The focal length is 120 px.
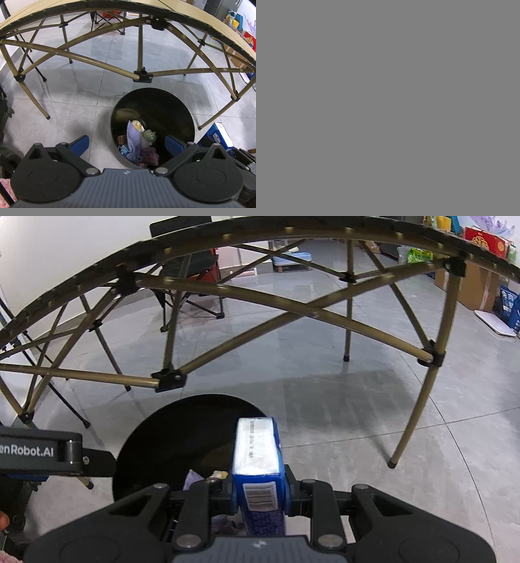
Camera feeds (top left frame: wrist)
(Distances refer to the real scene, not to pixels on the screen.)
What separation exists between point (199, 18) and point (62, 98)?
66.0cm

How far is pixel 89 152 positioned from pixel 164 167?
0.473 meters

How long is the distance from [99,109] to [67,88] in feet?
0.769

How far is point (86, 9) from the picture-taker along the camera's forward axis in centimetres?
10.2

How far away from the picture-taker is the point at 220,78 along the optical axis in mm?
249

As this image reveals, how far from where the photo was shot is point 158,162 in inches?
13.70

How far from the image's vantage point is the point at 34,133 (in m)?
0.461

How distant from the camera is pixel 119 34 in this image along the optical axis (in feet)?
3.263

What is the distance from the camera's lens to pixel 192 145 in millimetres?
89

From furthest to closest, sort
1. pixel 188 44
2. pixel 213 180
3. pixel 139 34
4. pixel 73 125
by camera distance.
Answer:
1. pixel 73 125
2. pixel 139 34
3. pixel 188 44
4. pixel 213 180

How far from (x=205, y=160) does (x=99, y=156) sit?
0.472m

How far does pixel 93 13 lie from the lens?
33.41 inches

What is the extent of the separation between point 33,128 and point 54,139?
0.155 meters

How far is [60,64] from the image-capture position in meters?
0.712

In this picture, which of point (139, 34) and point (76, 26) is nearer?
point (139, 34)

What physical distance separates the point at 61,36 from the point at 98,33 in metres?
1.124

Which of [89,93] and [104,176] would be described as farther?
[89,93]

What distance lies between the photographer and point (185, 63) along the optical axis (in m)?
0.891

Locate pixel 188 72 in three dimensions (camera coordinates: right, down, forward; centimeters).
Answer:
(15.5, -9.0, 27.0)

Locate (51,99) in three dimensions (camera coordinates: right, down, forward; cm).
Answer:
(-42.3, -4.1, 56.8)

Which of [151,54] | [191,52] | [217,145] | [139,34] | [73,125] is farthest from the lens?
[191,52]

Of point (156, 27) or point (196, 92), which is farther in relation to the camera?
point (196, 92)

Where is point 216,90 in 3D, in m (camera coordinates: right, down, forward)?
(0.735, -0.135, 0.784)
